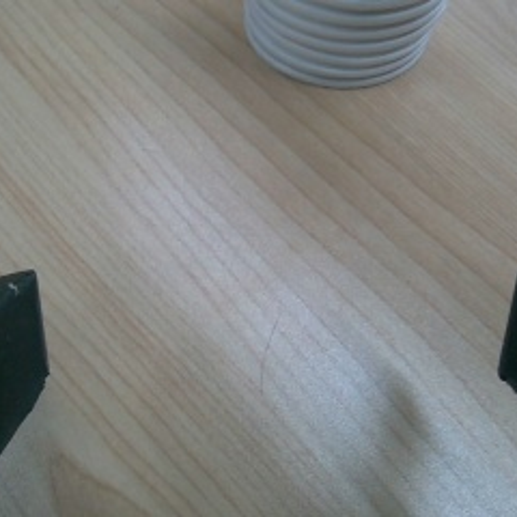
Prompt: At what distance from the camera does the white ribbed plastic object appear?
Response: The depth is 154mm.

